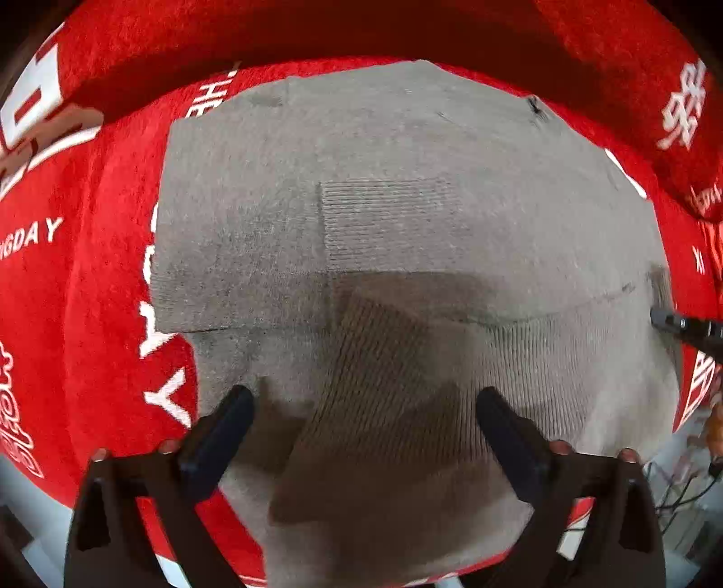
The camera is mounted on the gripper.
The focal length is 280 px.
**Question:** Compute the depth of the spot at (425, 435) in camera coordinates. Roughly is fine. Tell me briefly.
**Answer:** In this image, the depth of the spot at (425, 435) is roughly 0.12 metres.

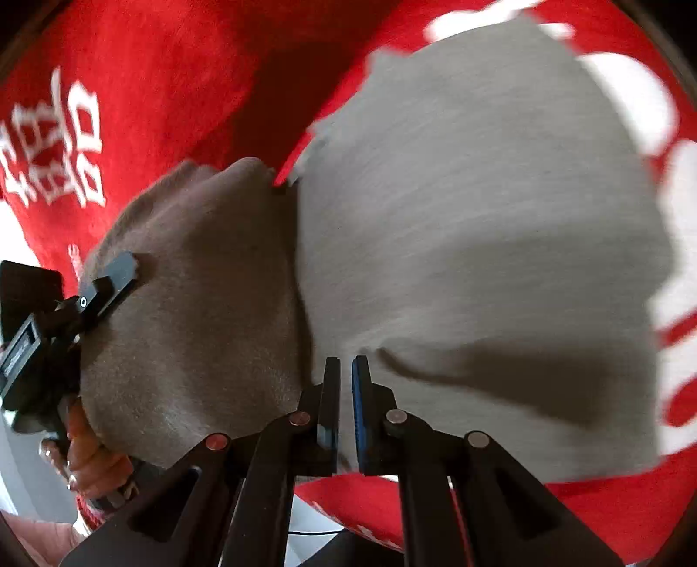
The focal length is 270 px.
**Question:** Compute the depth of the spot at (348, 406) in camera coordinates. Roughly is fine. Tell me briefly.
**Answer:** In this image, the depth of the spot at (348, 406) is roughly 0.16 metres.

